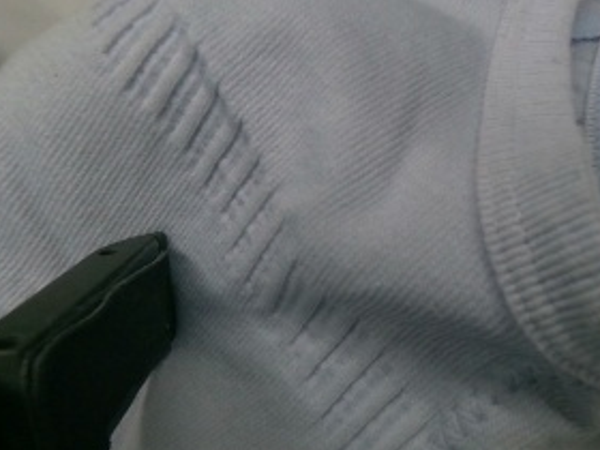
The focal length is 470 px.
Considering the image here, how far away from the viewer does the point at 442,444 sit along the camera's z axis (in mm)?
70

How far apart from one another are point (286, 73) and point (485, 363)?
5.5 centimetres

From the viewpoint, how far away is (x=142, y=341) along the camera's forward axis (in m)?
0.075

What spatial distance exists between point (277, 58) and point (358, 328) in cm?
4.5

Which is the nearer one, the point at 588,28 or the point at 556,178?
the point at 556,178

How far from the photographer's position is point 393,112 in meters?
0.075

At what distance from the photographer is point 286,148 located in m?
0.074

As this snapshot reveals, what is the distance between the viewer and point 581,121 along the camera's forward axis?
8.0 centimetres

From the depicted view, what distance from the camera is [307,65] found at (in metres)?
0.076

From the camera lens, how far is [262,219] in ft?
0.246

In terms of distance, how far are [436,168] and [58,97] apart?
0.062 metres

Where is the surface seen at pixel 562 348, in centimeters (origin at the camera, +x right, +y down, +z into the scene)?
(3.8, 1.8, 6.3)

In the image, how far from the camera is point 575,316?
0.062 m

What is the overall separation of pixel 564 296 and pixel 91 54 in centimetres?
8.0

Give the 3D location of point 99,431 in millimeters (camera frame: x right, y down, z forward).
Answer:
(-27, 28, 67)

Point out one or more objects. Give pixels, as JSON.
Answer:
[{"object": "thick ribbed band", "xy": [547, 228]}]
